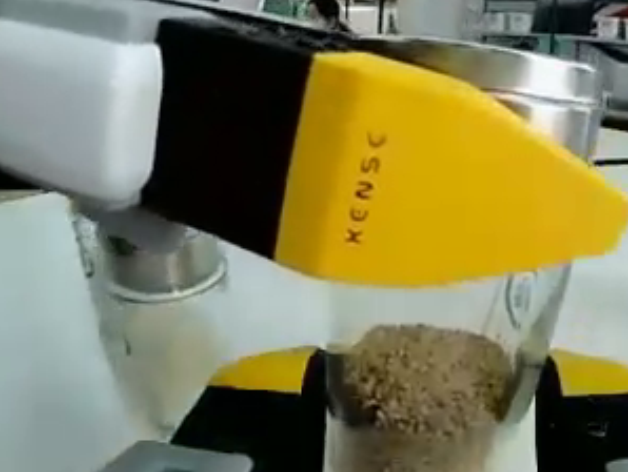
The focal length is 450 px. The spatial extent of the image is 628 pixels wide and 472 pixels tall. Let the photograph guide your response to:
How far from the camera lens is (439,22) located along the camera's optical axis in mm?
4933

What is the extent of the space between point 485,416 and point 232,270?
9.04 inches

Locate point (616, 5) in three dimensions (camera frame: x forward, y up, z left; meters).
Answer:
(3.613, 2.519, -3.282)

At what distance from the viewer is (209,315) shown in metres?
0.150

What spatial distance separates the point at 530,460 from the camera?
138mm

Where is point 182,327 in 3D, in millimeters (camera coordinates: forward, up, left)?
(144, -31, 45)

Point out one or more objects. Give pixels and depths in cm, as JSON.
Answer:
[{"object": "bottle", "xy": [422, 418], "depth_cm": 8.9}]

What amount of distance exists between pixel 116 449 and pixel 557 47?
13.099 ft

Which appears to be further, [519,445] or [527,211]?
[519,445]

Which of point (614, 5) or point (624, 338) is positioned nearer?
point (624, 338)

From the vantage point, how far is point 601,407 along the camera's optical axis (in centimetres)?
7.0

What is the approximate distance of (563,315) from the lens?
0.729ft

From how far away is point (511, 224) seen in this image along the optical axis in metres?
0.049

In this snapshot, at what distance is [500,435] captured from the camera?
0.305ft

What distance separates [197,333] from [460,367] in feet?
0.308

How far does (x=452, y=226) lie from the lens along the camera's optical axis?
49 millimetres

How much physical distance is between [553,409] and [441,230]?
57mm
